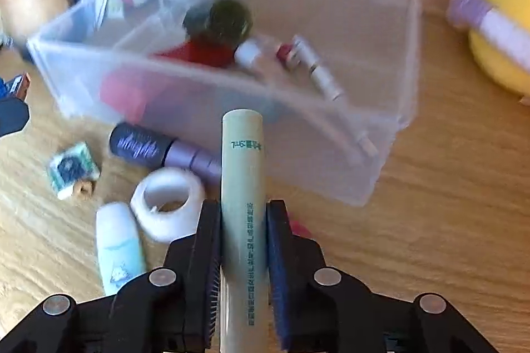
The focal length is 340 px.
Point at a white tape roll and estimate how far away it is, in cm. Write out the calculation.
Location: (166, 185)
Endpoints: (156, 241), (176, 167)
Apparent size = √((176 − 156)² + (241 − 167)²) = 77 px
True size ≈ 4.3 cm
Depth = focal length × true size ÷ apparent size = 340 × 4.3 ÷ 77 = 19.0 cm
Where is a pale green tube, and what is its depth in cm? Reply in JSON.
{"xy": [243, 200], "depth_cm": 11.1}
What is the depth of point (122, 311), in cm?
6.5
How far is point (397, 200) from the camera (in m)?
0.186
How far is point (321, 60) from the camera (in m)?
0.288
